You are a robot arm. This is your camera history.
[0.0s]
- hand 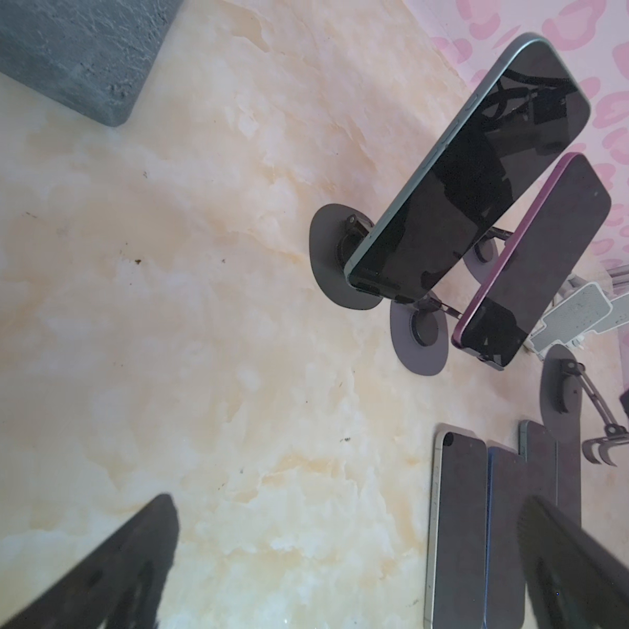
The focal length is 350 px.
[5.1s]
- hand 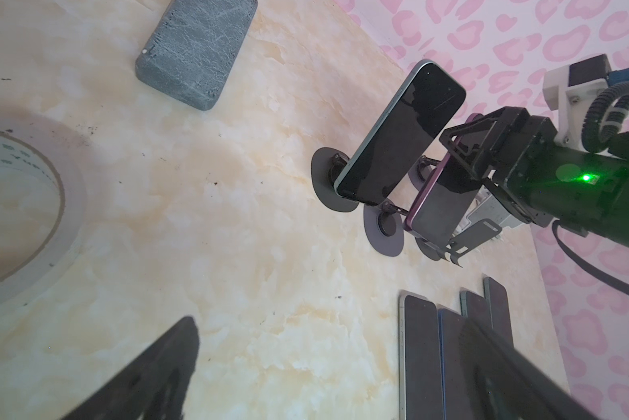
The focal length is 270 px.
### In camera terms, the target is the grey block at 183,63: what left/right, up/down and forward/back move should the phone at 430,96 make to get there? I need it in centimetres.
left 21.9 centimeters / up 2.4 centimeters / back 0.9 centimeters

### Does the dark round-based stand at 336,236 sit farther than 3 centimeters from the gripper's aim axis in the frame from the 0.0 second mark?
no

